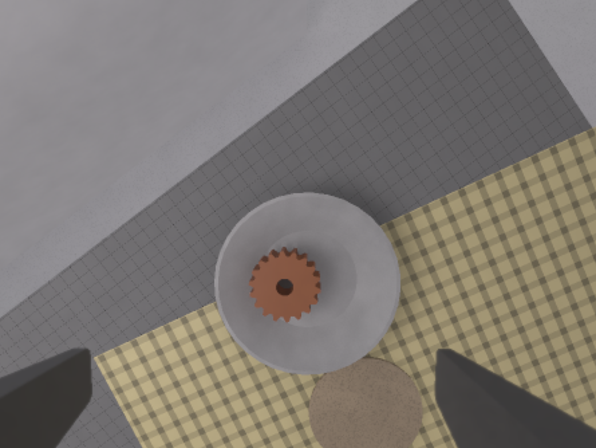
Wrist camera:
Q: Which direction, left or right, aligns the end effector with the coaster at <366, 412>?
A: Pretty sure it's right.
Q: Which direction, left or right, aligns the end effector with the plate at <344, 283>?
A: Pretty sure it's right.
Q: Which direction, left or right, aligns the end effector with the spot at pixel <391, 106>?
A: Pretty sure it's right.
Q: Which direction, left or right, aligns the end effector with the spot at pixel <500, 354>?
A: Pretty sure it's right.
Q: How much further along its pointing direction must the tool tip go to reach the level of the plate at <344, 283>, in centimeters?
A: Around 23.3 centimeters to go.
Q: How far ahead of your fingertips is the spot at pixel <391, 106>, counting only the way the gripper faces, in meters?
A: Around 0.236 meters forward.
